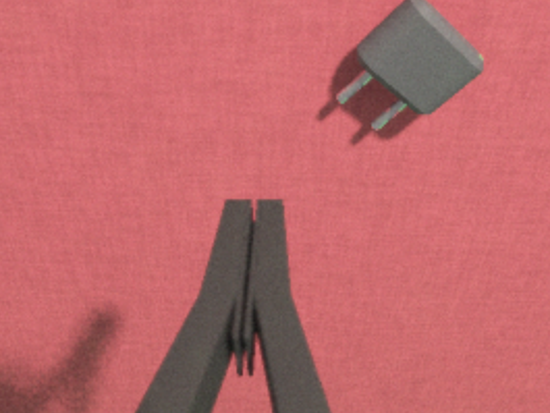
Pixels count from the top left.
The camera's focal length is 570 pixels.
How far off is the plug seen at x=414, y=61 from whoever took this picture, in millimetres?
I'd estimate 194 mm.
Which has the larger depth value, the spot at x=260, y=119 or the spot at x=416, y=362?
The spot at x=416, y=362.
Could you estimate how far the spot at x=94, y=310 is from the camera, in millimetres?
The camera is 316 mm from the spot at x=94, y=310.
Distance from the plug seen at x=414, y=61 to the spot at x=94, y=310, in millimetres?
They're about 214 mm apart.
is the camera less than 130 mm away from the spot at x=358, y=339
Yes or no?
no
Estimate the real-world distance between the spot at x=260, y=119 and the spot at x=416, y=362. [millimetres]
It's about 196 mm.
